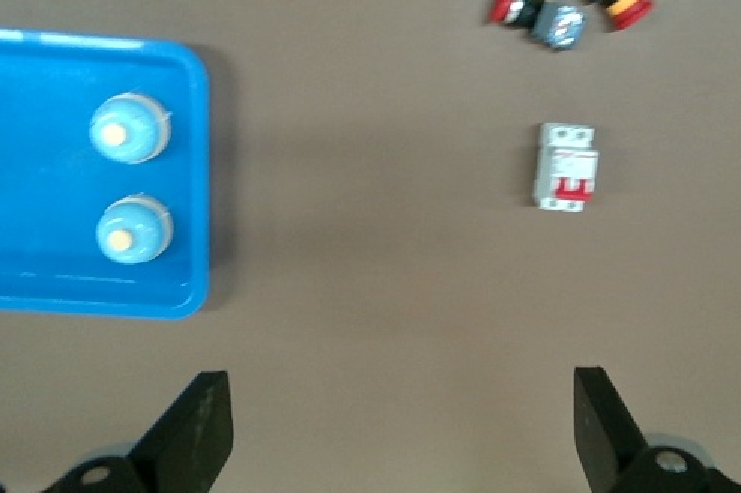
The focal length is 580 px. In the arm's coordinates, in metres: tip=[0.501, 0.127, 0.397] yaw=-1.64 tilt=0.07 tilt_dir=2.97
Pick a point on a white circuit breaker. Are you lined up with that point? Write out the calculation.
White circuit breaker: pixel (565, 157)
Going straight down, the gripper lands at: (428, 151)
Offset right in the image ~ 0.119 m
Offset up in the image ~ 0.004 m
Image right, in the arm's axes = (cos(yaw), sin(yaw)) = (cos(-1.64), sin(-1.64)) = (-0.069, -0.998)
Image up, in the arm's axes = (-sin(yaw), cos(yaw)) = (0.998, -0.069)
Move = offset right * image right + offset up * image up = 0.119 * (-0.069, -0.998) + 0.004 * (0.998, -0.069) = (-0.004, -0.119) m
Target = tip + move = (0.501, 0.127) + (-0.004, -0.119) = (0.497, 0.008) m
Distance to move = sqrt((-0.004)**2 + (-0.119)**2) = 0.119 m
Lined up (within 0.02 m)? 0.119 >= 0.02, so no
